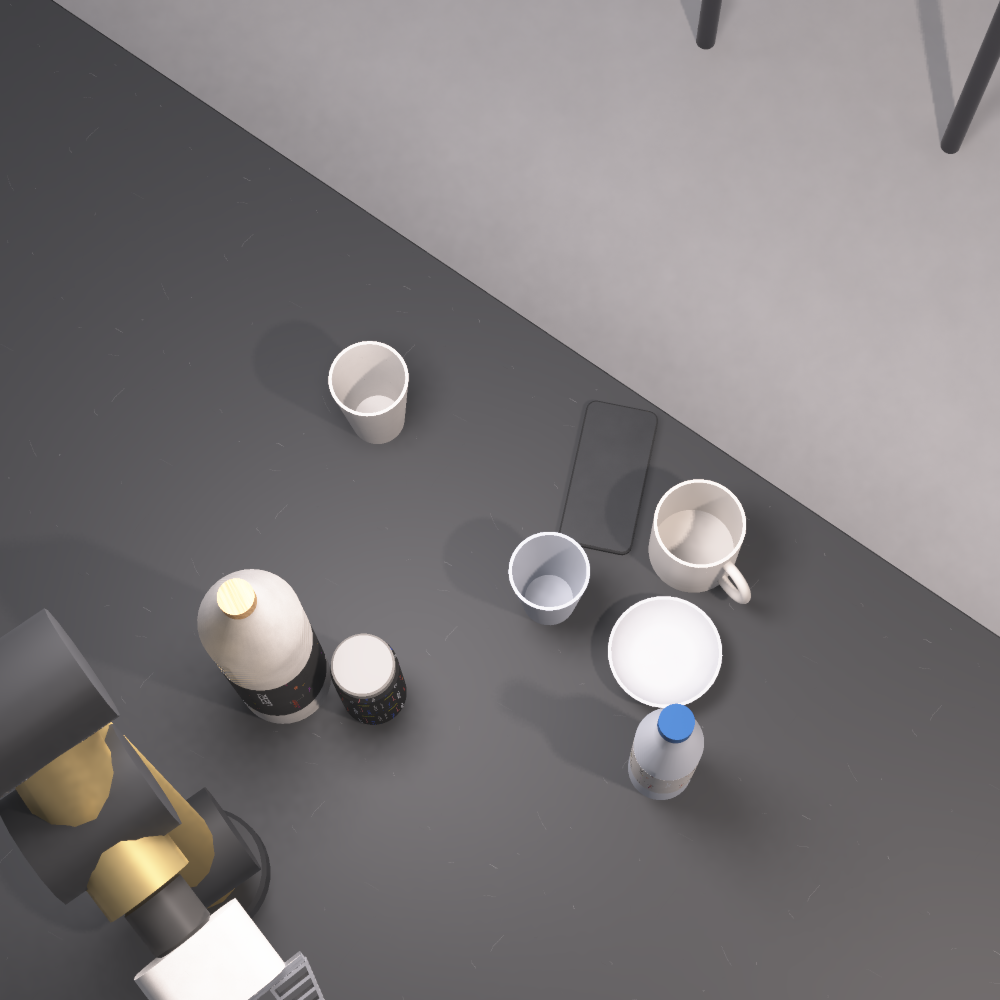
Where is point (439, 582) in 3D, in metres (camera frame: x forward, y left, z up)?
(1.868, 0.058, -0.079)

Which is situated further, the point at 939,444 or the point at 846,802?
the point at 939,444

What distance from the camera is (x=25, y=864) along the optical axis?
1.796 meters

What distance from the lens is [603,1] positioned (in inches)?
111.15

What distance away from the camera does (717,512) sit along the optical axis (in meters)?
1.862

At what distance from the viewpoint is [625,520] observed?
1874mm

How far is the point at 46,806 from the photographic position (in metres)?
1.313

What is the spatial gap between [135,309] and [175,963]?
32.00 inches

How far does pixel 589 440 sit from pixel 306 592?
31.2cm

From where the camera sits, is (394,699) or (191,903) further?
(394,699)

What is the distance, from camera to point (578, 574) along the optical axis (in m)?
1.808

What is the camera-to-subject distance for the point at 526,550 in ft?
5.861

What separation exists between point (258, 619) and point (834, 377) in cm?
128.2

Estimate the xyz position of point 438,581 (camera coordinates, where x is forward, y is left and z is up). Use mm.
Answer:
(1868, 59, -78)

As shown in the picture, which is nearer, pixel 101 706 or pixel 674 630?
pixel 101 706

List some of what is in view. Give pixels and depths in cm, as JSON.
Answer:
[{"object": "bowl", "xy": [665, 651], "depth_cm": 183.9}, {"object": "bottle", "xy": [264, 645], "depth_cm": 159.1}]

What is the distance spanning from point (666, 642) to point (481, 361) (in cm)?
33.8

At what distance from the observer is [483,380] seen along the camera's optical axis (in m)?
1.928
